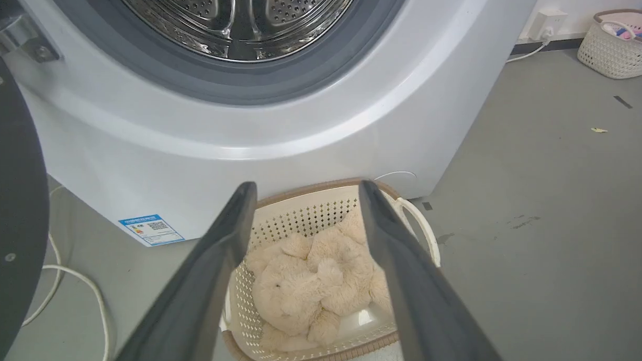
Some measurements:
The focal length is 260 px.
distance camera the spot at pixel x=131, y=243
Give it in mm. 550 mm
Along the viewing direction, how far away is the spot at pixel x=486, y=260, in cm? 51.1 cm
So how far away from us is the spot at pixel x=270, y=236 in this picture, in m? 0.490 m
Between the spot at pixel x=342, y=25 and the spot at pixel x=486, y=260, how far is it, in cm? 50.7 cm
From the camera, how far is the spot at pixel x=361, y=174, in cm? 44.9 cm
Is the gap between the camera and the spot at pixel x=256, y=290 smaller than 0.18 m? no
